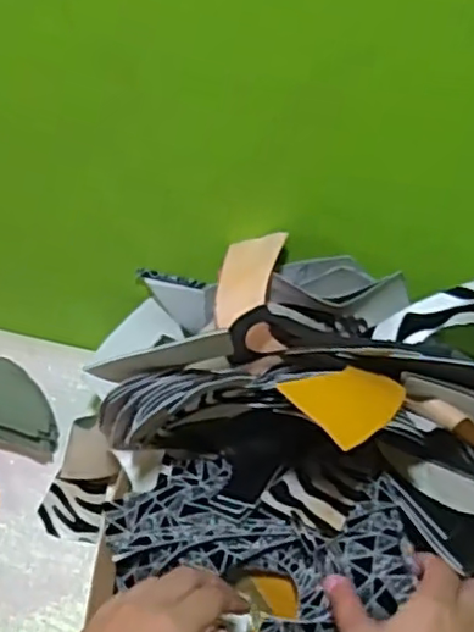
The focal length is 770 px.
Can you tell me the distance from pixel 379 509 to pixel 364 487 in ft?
0.054

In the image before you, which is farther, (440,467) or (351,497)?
(440,467)

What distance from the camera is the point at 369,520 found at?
19.19 inches

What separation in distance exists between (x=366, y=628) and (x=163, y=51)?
0.361 metres

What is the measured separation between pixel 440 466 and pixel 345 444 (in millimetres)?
171

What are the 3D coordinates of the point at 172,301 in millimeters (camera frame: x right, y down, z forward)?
(-53, -12, 625)

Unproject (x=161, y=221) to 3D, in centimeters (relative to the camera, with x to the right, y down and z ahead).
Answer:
(-5.8, -7.2, 58.3)

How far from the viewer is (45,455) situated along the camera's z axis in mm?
626

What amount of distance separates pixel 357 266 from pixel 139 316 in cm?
18.6

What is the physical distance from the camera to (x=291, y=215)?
22.02 inches

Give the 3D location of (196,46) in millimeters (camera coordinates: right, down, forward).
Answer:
(-25, -168, 477)

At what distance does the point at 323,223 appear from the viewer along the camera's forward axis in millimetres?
557

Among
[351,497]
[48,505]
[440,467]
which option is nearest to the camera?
[351,497]

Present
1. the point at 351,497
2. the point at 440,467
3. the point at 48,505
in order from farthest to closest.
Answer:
the point at 48,505
the point at 440,467
the point at 351,497

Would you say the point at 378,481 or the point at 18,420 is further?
the point at 18,420

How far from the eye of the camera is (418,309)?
54.7 centimetres

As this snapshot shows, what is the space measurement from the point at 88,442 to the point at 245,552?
175 millimetres

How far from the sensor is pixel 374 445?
21.44 inches

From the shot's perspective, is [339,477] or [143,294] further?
[143,294]

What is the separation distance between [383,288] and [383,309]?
0.024m

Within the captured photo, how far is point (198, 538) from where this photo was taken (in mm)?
482

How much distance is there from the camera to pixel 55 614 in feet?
1.821

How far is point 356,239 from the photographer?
0.556 meters
